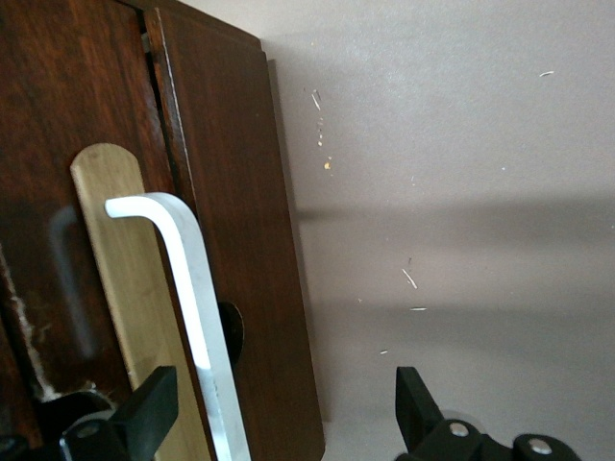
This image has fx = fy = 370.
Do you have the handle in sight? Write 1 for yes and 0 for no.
1
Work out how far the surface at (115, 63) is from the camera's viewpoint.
15.0 centimeters
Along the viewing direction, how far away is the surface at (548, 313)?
24.0 centimeters
